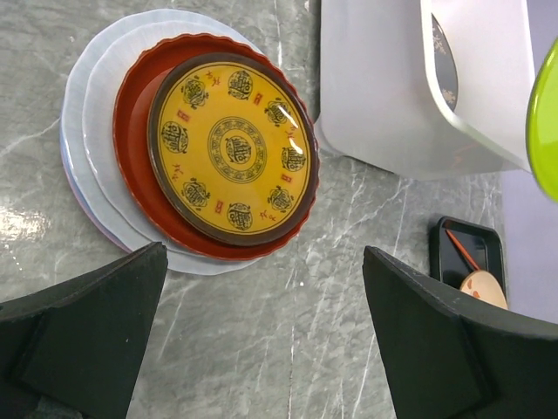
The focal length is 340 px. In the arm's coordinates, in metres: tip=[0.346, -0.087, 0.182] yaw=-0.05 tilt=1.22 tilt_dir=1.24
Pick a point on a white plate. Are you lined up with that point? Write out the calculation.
White plate: pixel (183, 262)
Spot straight below the gripper: (145, 269)
Gap right in the image ≈ 0.011 m
Gap up in the image ≈ 0.005 m
Image right, in the arm's axes = (cos(yaw), sin(yaw)) = (cos(-0.05), sin(-0.05)) = (0.999, -0.050)
Image up, in the arm's axes = (-sin(yaw), cos(yaw)) = (0.050, 0.999)
Move = gap right × image right + gap up × image up = 0.011 × (0.999, -0.050) + 0.005 × (0.050, 0.999) = (0.011, 0.004) m
Goal = tip + move = (0.346, -0.087) + (0.011, 0.004) = (0.357, -0.083) m
Length of the move = √(0.011² + 0.004²) = 0.012 m
Lined up (within 0.02 m)? 0.012 < 0.02, so yes
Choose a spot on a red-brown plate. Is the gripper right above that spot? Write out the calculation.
Red-brown plate: pixel (146, 74)
Spot straight below the gripper: (145, 269)
Gap right in the image ≈ -0.035 m
Gap up in the image ≈ 0.127 m
Image right, in the arm's axes = (cos(yaw), sin(yaw)) = (cos(-0.05), sin(-0.05)) = (0.999, -0.050)
Image up, in the arm's axes = (-sin(yaw), cos(yaw)) = (0.050, 0.999)
Move = gap right × image right + gap up × image up = -0.035 × (0.999, -0.050) + 0.127 × (0.050, 0.999) = (-0.029, 0.129) m
Goal = tip + move = (0.346, -0.087) + (-0.029, 0.129) = (0.317, 0.042) m
Length of the move = √((-0.029)² + 0.129²) = 0.132 m
Lined up (within 0.02 m)? 0.132 ≥ 0.02, so no
